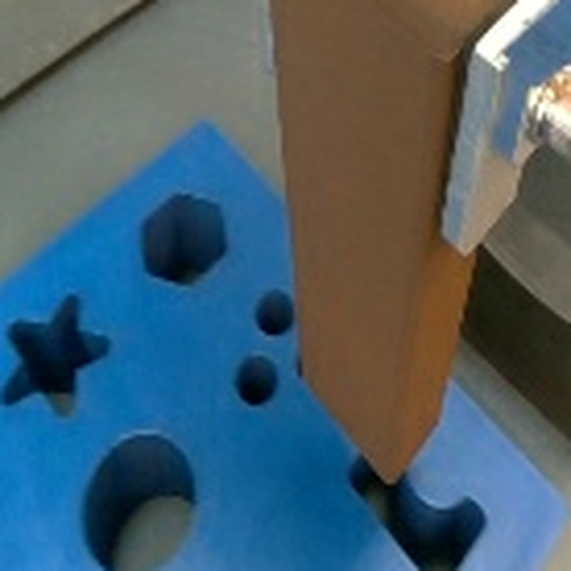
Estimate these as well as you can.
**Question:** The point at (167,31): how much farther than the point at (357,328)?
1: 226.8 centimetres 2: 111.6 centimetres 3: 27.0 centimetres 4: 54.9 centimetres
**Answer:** 3

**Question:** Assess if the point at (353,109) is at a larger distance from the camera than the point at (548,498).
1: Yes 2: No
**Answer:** 2

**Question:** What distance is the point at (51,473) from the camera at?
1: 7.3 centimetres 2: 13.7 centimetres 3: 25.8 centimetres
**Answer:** 3

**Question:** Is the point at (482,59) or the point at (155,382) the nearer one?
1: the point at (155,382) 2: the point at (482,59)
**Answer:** 2

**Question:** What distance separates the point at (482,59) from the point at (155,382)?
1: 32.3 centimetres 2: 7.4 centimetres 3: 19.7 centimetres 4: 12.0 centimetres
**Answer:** 3

